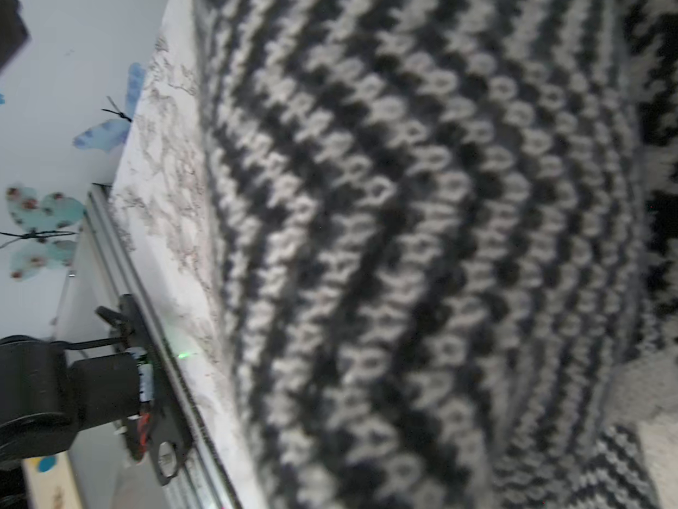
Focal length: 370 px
i need the depth for point 94,80
No need to be exact. Reply in plain English. -> 0.49 m from the camera.
i need the depth for point 99,76
No need to be exact. Reply in plain English. -> 0.49 m from the camera.
i need the depth for point 33,214
No need to be exact. Reply in plain English. -> 0.54 m from the camera.
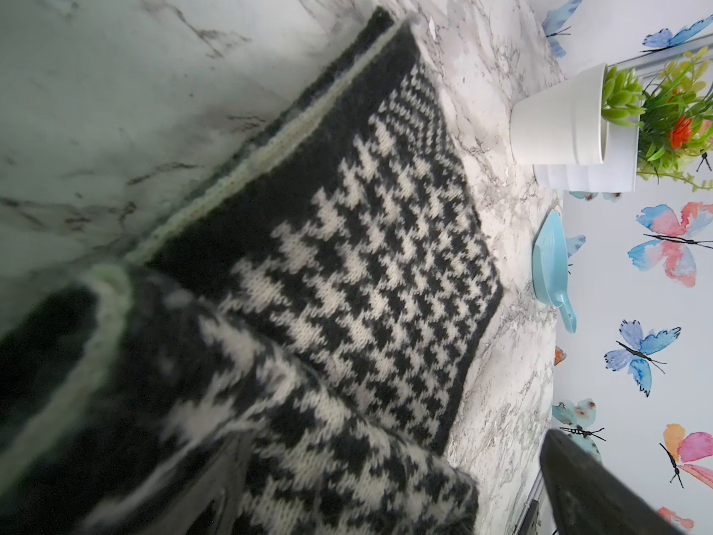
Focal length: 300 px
i need the depth for point 615,402
No need to be exact. Reply in plain English. -> 0.59 m from the camera.
i need the depth for point 687,145
No need to be exact. Reply in plain English. -> 0.31 m from the camera.
i need the depth for point 415,223
No need to be exact. Reply in plain English. -> 0.18 m from the camera.
